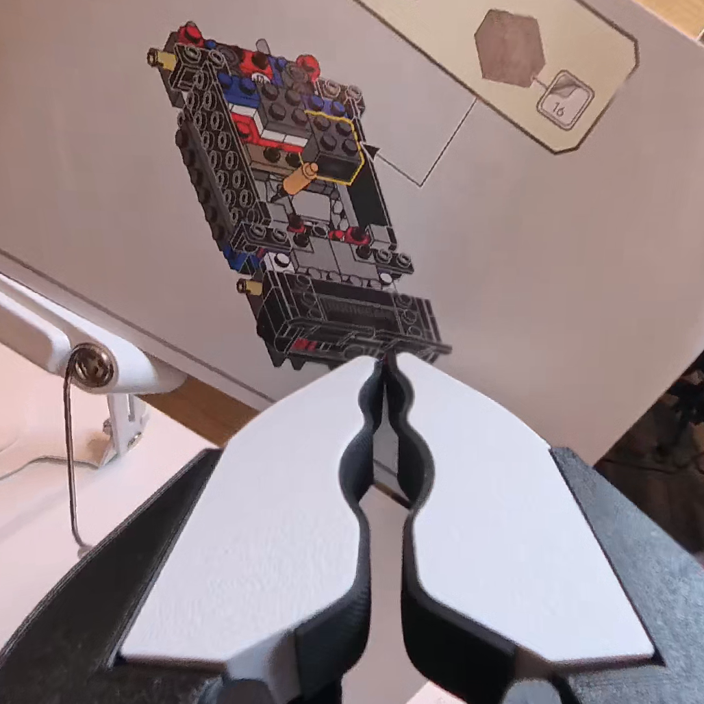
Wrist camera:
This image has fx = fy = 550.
Of the spot at pixel [422, 470] and the spot at pixel [561, 194], the more remote from the camera is the spot at pixel [561, 194].
Relative to the camera, the spot at pixel [621, 389] sits at a depth of 126 mm.
The scene depth at the spot at pixel [621, 49] is 114 mm.
